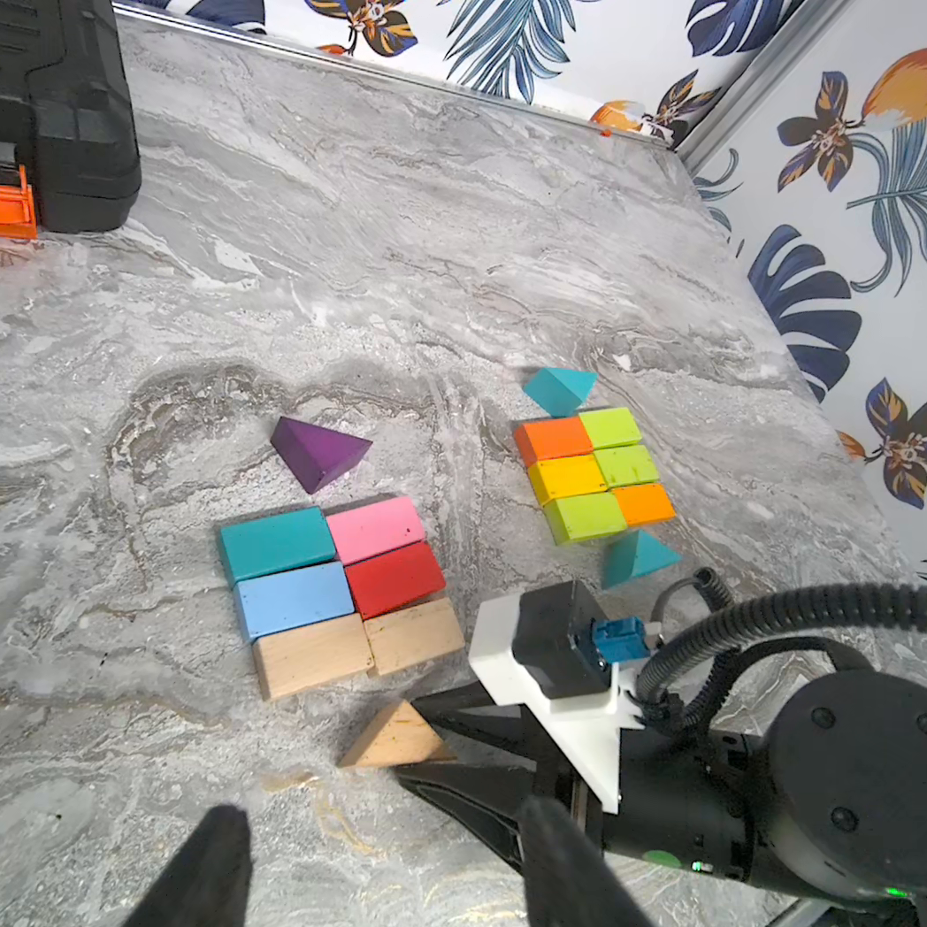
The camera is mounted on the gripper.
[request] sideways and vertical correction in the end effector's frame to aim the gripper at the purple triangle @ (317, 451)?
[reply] left 4.5 cm, down 5.1 cm
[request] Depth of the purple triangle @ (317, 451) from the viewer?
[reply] approx. 36.6 cm
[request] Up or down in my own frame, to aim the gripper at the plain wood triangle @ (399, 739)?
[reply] down
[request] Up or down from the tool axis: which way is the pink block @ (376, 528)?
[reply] down
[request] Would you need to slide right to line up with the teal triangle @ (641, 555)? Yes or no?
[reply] yes
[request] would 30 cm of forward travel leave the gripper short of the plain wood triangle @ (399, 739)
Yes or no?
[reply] no
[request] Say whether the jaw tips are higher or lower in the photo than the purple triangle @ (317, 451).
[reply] lower
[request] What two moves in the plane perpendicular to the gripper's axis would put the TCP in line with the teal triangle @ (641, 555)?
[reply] right 18.0 cm, down 13.3 cm
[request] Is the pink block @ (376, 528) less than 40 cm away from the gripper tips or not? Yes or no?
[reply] yes
